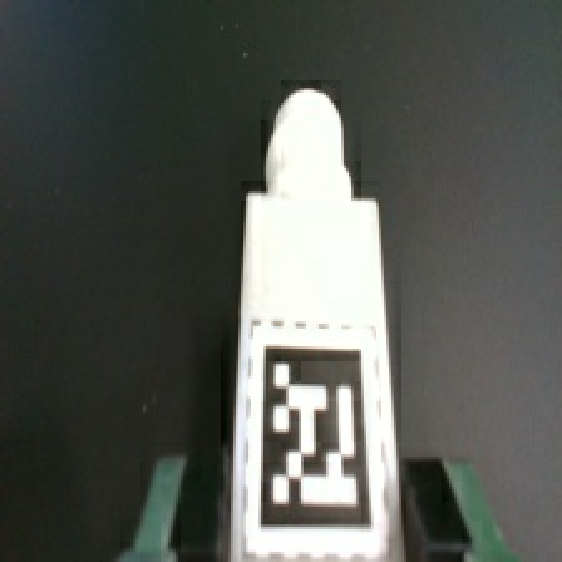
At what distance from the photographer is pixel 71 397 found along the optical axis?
0.110 metres

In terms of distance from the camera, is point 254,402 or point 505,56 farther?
point 505,56

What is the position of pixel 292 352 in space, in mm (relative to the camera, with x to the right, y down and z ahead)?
(2, 9, 81)

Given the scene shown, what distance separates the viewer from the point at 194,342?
0.116 metres

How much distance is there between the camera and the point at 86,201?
131 millimetres

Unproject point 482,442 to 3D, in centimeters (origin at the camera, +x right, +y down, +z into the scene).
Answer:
(5.4, 2.6, 10.8)

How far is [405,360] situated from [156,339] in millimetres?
73

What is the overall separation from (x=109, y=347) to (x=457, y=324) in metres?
0.103

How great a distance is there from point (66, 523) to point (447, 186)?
0.128 m

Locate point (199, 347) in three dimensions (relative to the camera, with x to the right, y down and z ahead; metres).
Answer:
(-0.025, 0.012, 0.116)

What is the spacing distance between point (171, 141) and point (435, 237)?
0.092 m

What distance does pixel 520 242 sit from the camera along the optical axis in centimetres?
13.0

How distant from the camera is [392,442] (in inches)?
2.93

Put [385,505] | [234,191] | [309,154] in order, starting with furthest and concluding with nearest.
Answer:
1. [234,191]
2. [309,154]
3. [385,505]

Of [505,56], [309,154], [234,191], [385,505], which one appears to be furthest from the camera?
[505,56]

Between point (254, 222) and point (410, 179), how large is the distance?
0.068 metres

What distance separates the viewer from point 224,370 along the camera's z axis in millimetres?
114

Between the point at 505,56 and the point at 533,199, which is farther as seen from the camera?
the point at 505,56

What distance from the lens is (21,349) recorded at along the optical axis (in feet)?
0.376

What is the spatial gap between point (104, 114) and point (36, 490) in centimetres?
7.6

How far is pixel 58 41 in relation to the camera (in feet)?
0.508

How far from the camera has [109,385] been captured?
11.2 centimetres

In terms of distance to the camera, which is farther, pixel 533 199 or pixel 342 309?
pixel 533 199
